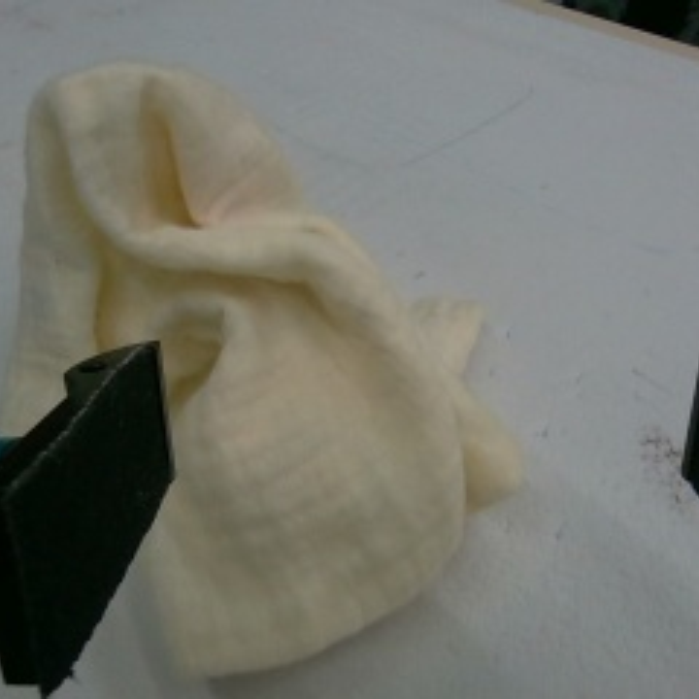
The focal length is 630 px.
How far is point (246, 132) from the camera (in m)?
0.141
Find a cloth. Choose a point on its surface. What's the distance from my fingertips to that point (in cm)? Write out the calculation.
Where the fingertips would meet: at (409, 397), depth ≈ 11.2 cm
Cloth: at (342, 449), depth ≈ 14.0 cm
Forward = object depth - fingertip depth = 14.0 - 11.2 = 2.8 cm
Right of the fingertips ≈ -1.3 cm
Down from the fingertips ≈ 1.4 cm
Total distance = √(forward² + right² + down²) = √(2.8² + (-1.3)² + 1.4²) = 3.4 cm
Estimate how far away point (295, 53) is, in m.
0.381
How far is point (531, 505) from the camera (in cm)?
17.4
